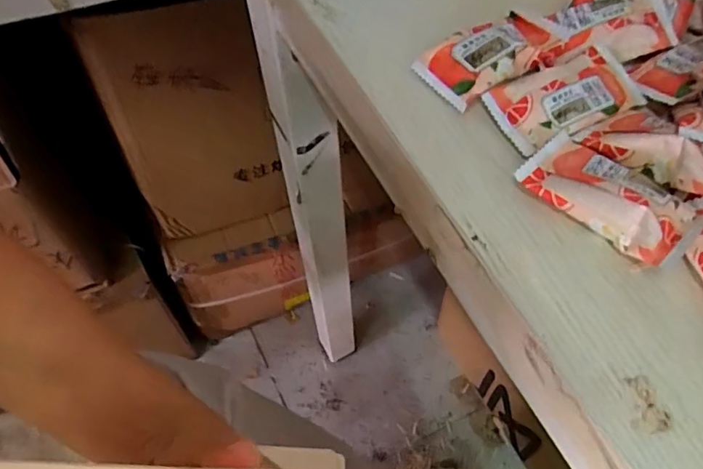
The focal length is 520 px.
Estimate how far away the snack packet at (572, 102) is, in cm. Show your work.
Edges: (498, 127), (624, 69)
Real span ≈ 6.6 cm
Span in pixels = √((624 - 498)² + (127 - 69)²) = 139 px
Distance from the camera = focal length × real span / span in pixels = 520 × 6.6 / 139 = 24.7 cm
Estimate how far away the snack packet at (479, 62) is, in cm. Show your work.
Edges: (432, 90), (548, 20)
Real span ≈ 6.8 cm
Span in pixels = √((548 - 432)² + (90 - 20)²) = 135 px
Distance from the camera = focal length × real span / span in pixels = 520 × 6.8 / 135 = 26.2 cm
